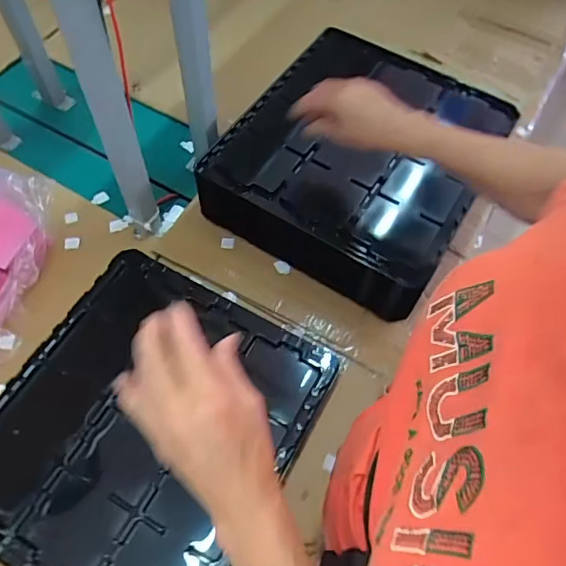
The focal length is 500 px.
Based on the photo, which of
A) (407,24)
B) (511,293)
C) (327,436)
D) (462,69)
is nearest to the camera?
(511,293)

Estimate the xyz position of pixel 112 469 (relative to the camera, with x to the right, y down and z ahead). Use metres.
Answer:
(-0.194, 0.213, 0.575)

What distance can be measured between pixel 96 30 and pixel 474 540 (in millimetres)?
521

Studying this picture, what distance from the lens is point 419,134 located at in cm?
53.5

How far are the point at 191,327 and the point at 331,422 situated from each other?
0.337 meters

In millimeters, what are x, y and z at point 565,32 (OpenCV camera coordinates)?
(626, -555, 1118)

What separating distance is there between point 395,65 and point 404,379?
2.062 ft

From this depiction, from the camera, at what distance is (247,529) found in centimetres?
34.0

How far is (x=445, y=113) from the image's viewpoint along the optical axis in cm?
77.8

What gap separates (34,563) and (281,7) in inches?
45.02

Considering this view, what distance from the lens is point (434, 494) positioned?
0.251 metres

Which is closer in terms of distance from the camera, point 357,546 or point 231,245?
point 357,546

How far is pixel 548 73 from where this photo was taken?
103.6 cm

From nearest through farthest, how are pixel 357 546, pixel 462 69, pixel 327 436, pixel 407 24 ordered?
pixel 357 546, pixel 327 436, pixel 462 69, pixel 407 24

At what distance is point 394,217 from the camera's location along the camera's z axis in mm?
661

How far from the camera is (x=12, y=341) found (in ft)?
2.155

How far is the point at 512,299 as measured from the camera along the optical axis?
0.274m

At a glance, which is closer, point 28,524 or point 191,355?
point 191,355

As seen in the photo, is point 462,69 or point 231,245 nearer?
point 231,245

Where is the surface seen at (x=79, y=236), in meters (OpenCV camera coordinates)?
(-0.307, -0.070, 0.762)

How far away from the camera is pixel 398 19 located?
130.2 cm

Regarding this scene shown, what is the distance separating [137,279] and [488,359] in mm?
521

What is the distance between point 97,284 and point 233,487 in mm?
418
